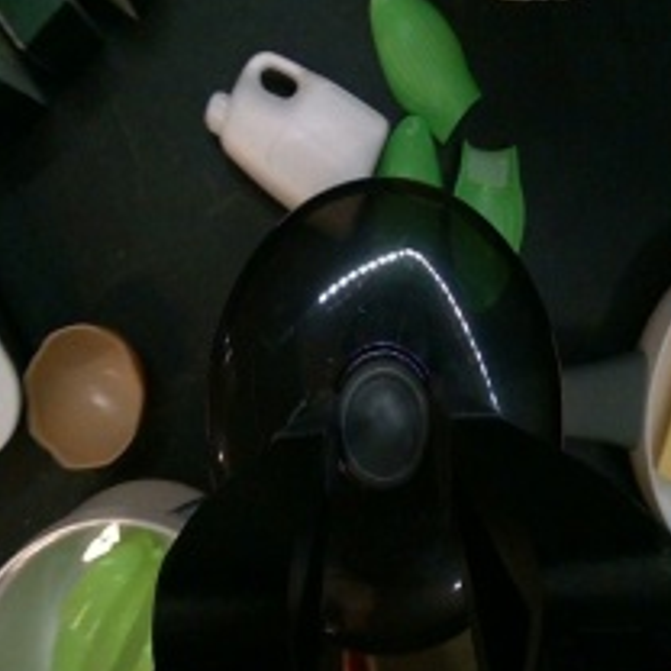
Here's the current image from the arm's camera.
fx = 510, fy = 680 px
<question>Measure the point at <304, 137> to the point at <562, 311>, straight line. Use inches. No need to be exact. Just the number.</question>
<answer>5</answer>
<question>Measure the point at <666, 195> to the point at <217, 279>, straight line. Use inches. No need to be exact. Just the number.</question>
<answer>9</answer>
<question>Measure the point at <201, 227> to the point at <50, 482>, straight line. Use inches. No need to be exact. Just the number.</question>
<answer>4</answer>
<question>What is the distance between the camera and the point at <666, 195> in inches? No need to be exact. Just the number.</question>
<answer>10</answer>
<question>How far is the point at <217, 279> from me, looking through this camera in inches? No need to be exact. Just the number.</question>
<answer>9</answer>
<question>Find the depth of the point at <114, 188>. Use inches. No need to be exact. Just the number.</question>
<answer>8</answer>
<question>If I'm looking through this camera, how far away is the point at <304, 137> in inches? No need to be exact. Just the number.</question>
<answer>8</answer>
